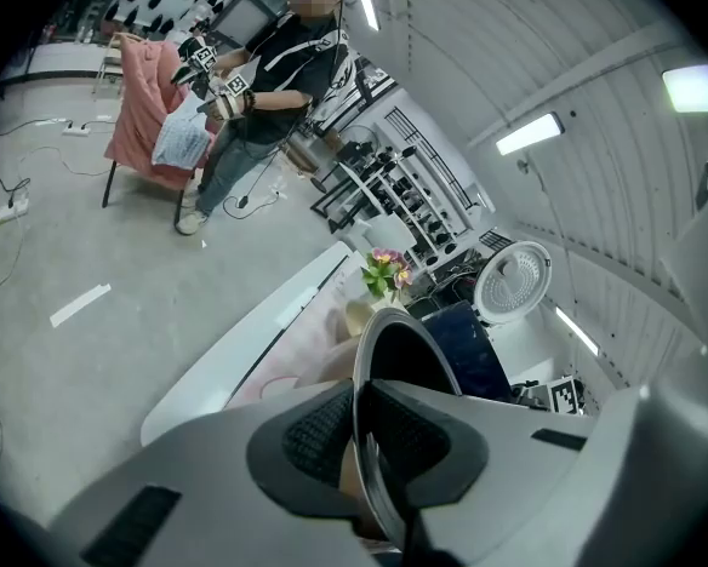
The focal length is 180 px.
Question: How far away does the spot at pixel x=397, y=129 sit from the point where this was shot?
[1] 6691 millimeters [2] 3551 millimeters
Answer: 2

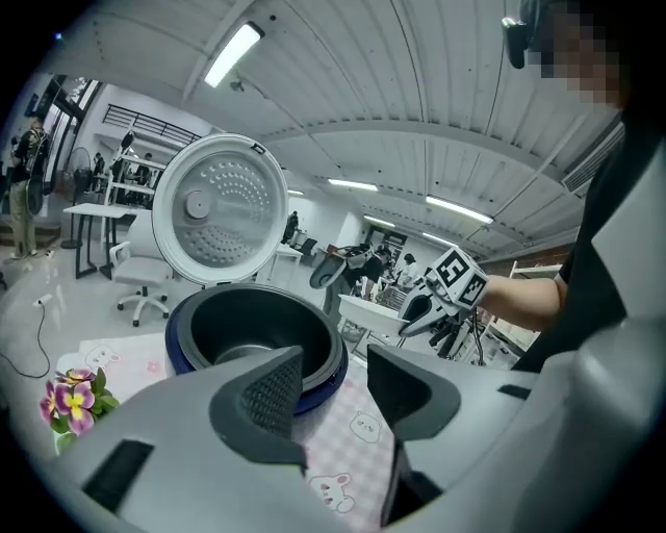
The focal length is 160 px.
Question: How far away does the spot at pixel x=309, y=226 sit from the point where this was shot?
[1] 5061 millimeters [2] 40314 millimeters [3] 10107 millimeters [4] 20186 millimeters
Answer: 1

